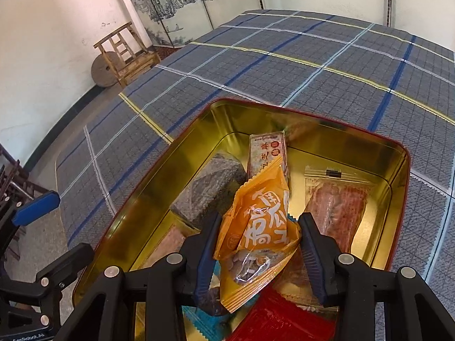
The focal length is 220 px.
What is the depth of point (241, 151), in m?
0.216
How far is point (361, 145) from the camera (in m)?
0.150
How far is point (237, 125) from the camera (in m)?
0.210
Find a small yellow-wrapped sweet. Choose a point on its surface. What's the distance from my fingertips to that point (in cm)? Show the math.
Where the fingertips would meet: pixel (260, 221), depth ≈ 12.9 cm
Small yellow-wrapped sweet: pixel (258, 239), depth ≈ 9.9 cm
Forward = object depth − fingertip depth = 9.9 − 12.9 = -3.0 cm
Right of the fingertips ≈ -0.1 cm
Down from the fingertips ≈ 0.1 cm
Distance = √(forward² + right² + down²) = √((-3.0)² + (-0.1)² + 0.1²) = 3.0 cm
